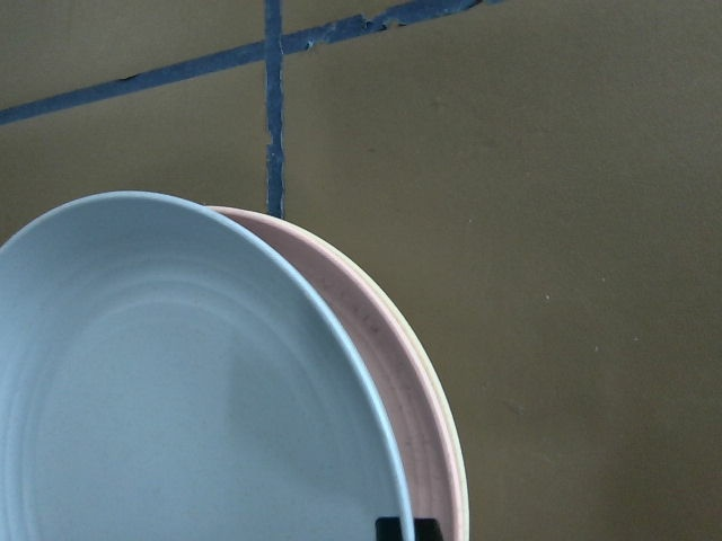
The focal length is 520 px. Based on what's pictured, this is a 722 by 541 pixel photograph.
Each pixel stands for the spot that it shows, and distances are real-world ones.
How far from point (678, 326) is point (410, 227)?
104mm

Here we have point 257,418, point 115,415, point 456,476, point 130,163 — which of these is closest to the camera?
point 456,476

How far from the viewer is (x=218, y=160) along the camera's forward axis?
0.261m

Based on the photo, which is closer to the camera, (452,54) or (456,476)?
(456,476)

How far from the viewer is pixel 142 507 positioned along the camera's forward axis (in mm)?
205

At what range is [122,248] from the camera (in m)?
0.205

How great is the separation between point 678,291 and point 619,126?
0.204 feet

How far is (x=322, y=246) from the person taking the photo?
192 mm

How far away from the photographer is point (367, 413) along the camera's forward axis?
0.171 m

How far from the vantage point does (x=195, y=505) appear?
0.197 meters

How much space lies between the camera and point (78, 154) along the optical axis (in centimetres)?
30.1

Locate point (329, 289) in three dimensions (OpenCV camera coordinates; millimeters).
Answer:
(-12, 8, 194)

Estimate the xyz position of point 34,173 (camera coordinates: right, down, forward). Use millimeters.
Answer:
(-199, -58, 316)

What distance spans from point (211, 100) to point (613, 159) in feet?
0.620

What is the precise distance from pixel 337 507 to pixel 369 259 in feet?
0.324

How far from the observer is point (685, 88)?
0.595 feet

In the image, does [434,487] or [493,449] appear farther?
[493,449]

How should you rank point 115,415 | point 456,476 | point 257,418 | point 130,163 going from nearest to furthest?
point 456,476 → point 257,418 → point 115,415 → point 130,163

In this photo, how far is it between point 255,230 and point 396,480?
0.108 m

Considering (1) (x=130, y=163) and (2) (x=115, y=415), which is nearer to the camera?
(2) (x=115, y=415)

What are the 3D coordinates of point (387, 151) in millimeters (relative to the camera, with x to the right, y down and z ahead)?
(11, -51, 225)

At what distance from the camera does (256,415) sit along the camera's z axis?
0.191 metres

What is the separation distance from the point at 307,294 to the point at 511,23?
5.30 inches
